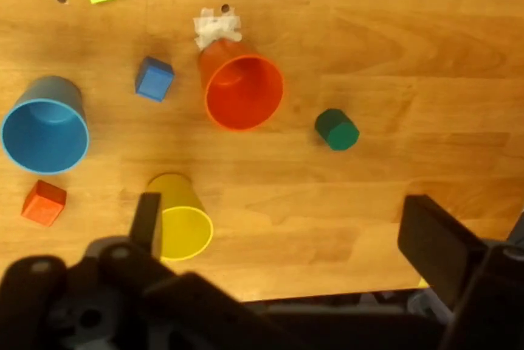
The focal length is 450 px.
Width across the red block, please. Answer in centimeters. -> around 4.0cm
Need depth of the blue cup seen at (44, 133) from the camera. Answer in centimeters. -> around 46.1cm
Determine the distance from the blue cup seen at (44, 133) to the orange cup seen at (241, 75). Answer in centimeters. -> around 21.8cm
